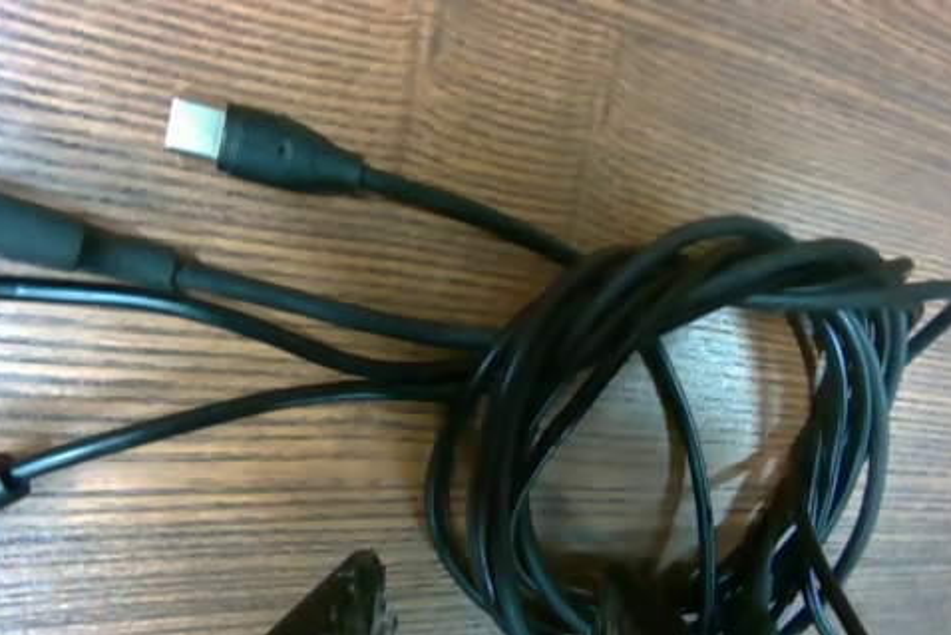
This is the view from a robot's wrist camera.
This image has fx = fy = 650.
Prompt: If a function returns true when its first argument is nearer the camera, does `check(the silver-tipped plug, the coil)` return true?
(1) yes
(2) no
Response: (1)

Prompt: Which way should a wrist camera swing, right or left, to re-center its view from the coil to the silver-tipped plug?
(1) left
(2) right
Response: (1)

Prompt: To stretch a string straight from the camera to one object, which needs the longer string, the silver-tipped plug or the coil?
(1) the coil
(2) the silver-tipped plug
Response: (1)

Prompt: If a gripper meant to grasp the rightmost of the coil or the silver-tipped plug in the image slipped onto the other one, which did it end up grasping?
(1) the silver-tipped plug
(2) the coil
Response: (1)

